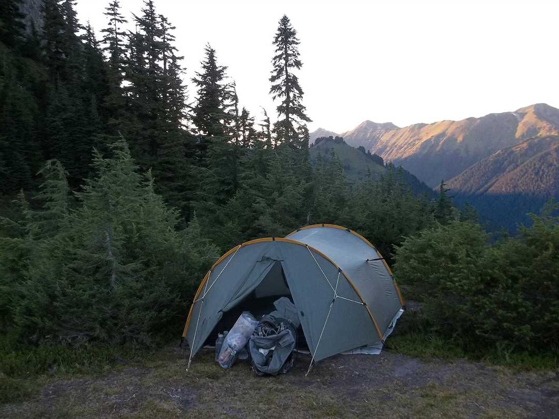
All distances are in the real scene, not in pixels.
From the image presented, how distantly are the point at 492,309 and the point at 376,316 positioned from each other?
2.04m

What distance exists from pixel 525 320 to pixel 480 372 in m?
1.18

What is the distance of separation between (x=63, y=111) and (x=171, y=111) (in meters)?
11.4

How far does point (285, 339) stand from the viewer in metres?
6.58

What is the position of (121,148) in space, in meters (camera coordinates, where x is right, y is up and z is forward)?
(-10.36, 4.01, 26.05)

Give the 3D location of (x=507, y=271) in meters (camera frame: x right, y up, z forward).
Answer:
(3.99, -1.08, 6.75)

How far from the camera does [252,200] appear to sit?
15881 mm

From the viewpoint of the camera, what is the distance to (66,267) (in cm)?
746

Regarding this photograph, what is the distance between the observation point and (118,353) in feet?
23.2

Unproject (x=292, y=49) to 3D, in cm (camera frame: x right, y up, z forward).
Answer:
(81, 1002, 2467)

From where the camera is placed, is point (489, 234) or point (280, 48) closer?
point (489, 234)

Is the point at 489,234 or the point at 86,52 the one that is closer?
the point at 489,234

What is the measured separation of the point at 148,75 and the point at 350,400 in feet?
84.7

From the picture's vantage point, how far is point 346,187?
1699 cm

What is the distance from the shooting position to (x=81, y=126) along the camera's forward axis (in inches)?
1177

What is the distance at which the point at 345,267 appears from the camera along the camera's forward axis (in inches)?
302

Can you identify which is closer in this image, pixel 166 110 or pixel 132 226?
pixel 132 226

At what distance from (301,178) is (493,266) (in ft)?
33.8

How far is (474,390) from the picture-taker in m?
5.59

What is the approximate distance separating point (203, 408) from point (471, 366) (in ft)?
14.2

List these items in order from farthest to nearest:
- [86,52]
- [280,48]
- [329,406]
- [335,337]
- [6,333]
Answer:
[86,52] → [280,48] → [6,333] → [335,337] → [329,406]

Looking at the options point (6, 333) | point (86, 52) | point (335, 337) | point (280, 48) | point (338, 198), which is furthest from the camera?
point (86, 52)

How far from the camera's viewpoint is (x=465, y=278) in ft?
22.8
